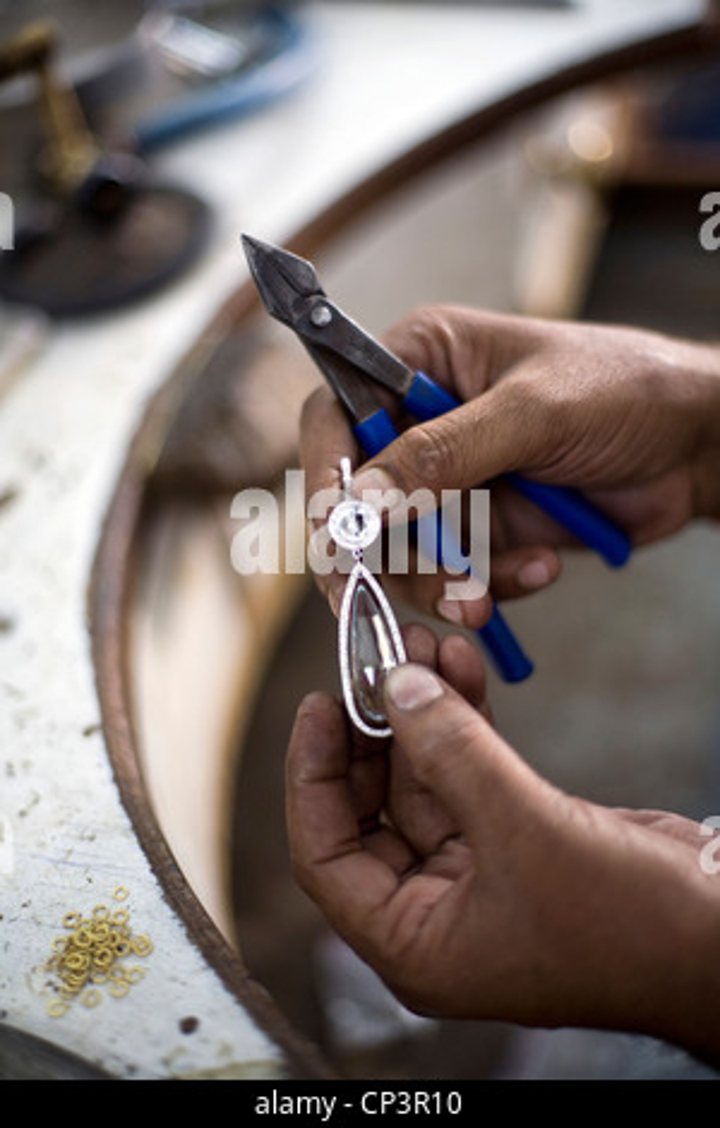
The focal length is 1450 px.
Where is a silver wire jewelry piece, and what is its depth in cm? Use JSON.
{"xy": [363, 618], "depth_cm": 38.8}
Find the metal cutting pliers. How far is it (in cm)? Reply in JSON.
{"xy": [416, 399], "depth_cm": 40.5}
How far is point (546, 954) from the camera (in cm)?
32.1
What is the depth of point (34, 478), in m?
0.45
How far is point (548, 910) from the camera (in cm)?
32.0
